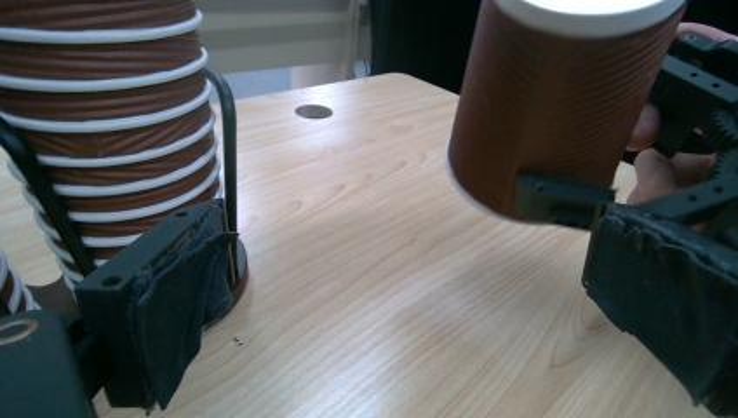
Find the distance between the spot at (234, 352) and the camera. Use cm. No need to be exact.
Approximately 21 centimeters
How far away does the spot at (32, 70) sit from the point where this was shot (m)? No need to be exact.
Approximately 0.13 meters
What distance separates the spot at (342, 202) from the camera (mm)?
Approximately 336 millimeters
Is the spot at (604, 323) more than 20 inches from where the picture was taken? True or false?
False
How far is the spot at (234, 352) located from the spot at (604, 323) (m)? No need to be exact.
Approximately 0.24 meters
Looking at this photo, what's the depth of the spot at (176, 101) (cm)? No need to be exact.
Approximately 16 centimeters
